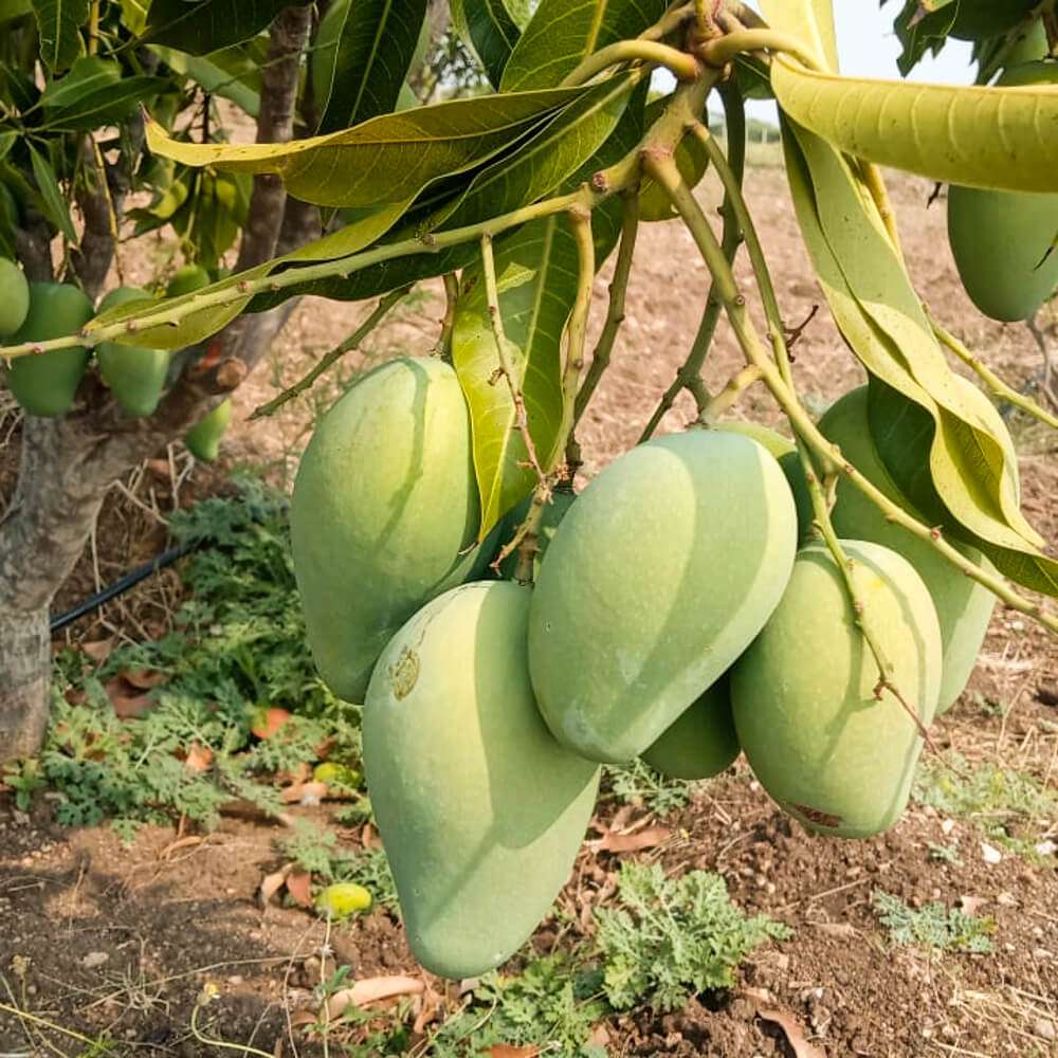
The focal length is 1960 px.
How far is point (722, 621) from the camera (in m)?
0.642
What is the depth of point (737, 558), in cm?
64.1
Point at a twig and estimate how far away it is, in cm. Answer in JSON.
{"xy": [507, 353], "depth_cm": 68.3}
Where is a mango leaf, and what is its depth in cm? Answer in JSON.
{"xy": [382, 149], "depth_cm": 68.0}
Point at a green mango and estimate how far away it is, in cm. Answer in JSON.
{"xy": [471, 781], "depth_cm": 65.9}
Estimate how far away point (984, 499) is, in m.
0.670
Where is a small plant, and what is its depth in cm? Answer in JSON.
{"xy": [674, 936], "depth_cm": 149.1}
